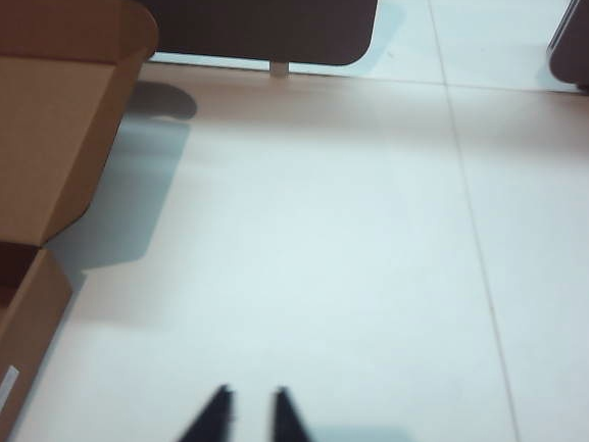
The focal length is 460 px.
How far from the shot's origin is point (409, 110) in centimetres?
54.0

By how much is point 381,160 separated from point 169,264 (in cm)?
23.8

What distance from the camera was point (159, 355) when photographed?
0.344 meters

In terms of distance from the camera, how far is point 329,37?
52.1 cm

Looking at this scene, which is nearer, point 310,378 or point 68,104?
point 310,378

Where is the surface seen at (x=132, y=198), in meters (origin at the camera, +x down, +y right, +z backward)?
(-0.021, -0.152, -0.438)

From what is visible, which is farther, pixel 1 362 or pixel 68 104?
pixel 68 104

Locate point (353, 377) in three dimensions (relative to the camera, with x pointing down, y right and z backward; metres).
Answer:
(0.114, 0.043, -0.339)

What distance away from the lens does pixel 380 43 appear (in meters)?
0.629

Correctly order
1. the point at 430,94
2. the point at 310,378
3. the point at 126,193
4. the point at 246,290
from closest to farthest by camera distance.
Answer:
the point at 310,378
the point at 246,290
the point at 126,193
the point at 430,94

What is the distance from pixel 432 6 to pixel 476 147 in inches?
12.25

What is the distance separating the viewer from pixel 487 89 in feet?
1.878

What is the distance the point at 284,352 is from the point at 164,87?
355 millimetres

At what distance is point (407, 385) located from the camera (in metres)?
0.337

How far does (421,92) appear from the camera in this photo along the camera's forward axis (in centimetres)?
56.4

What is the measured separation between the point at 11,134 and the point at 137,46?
12.9 cm

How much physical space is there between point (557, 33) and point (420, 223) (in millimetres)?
291

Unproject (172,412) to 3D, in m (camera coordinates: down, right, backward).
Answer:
(0.131, -0.084, -0.319)

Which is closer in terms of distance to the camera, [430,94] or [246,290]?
[246,290]

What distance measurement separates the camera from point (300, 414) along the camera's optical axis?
1.055 ft

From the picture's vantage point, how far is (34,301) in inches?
12.49

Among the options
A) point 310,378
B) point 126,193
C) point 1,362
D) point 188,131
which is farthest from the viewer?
point 188,131

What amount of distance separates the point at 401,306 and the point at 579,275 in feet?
0.541
